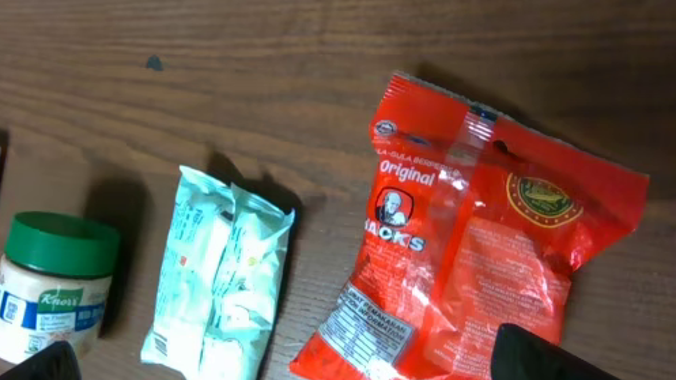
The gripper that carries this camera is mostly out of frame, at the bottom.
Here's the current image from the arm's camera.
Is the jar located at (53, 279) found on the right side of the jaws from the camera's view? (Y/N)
N
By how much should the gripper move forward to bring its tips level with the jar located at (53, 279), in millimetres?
Roughly 143 millimetres
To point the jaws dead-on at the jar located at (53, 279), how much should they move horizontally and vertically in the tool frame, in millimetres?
Left 129 millimetres; down 71 millimetres
